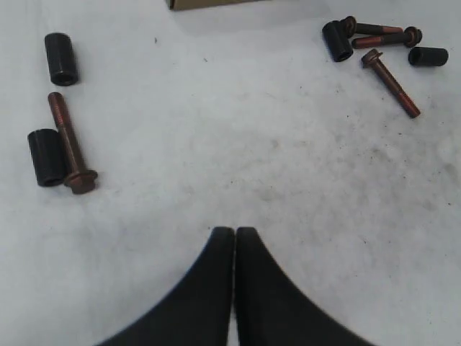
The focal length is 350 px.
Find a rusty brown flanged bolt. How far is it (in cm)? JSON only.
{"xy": [370, 60], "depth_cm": 33.2}
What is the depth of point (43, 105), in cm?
24.6
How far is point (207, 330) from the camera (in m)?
0.062
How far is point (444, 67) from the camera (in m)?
0.372
